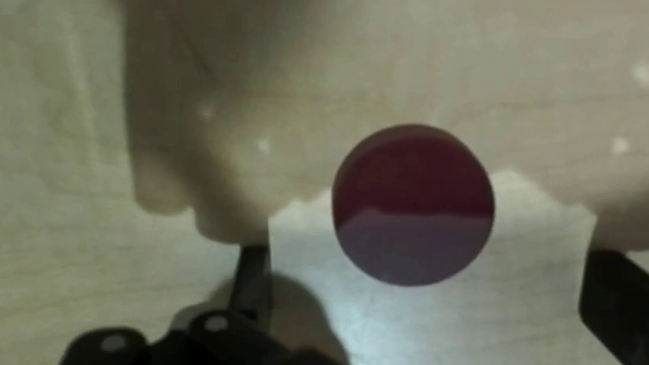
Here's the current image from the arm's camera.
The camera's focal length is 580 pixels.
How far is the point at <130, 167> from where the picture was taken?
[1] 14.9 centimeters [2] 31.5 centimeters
1
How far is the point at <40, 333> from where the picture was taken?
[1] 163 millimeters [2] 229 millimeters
1
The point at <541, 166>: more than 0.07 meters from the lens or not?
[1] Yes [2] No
1
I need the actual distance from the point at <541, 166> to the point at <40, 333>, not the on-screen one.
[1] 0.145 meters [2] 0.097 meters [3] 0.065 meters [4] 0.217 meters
1
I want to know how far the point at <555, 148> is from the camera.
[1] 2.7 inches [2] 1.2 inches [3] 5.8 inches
3
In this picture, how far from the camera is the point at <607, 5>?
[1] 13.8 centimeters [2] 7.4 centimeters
1
